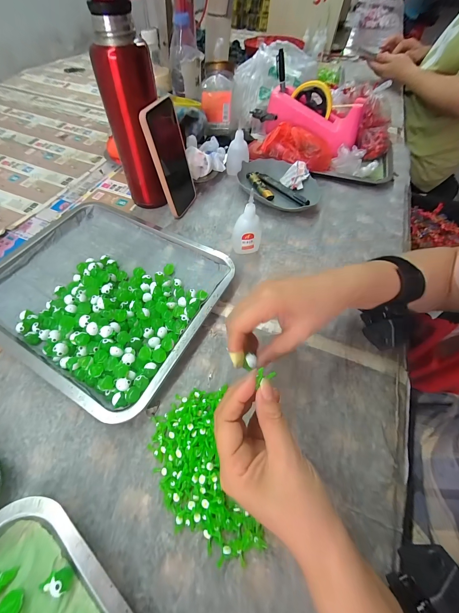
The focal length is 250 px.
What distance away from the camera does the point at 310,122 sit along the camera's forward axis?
0.51 meters

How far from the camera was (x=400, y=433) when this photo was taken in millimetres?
284

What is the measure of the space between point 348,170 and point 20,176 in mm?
670

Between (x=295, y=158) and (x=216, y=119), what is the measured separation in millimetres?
209

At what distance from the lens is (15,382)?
0.898 ft

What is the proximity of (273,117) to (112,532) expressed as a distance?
0.68m

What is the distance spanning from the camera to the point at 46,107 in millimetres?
647

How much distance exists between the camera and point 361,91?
526 millimetres

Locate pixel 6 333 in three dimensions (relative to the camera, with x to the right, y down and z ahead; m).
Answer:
(-0.276, 0.032, 0.290)

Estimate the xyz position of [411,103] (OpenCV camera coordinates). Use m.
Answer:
(0.575, -0.647, 0.819)

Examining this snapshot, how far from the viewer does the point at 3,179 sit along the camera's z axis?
0.47 metres

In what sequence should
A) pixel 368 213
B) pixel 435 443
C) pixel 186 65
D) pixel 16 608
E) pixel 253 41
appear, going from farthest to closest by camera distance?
pixel 253 41 > pixel 186 65 > pixel 368 213 > pixel 435 443 > pixel 16 608

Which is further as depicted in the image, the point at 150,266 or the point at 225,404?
the point at 150,266

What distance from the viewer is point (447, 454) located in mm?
227

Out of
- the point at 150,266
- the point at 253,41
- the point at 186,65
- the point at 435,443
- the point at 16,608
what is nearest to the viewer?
the point at 16,608

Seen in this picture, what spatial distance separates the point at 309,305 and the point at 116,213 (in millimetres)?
364

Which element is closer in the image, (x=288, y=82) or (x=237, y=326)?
(x=237, y=326)

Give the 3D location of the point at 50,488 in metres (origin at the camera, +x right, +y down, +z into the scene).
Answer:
(-0.170, 0.171, 0.230)

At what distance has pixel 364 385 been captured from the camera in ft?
0.99

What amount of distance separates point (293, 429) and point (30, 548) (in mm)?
255

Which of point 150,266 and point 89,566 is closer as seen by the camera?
point 89,566

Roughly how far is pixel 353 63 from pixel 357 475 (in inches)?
51.18

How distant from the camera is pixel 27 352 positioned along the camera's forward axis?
27.8 cm
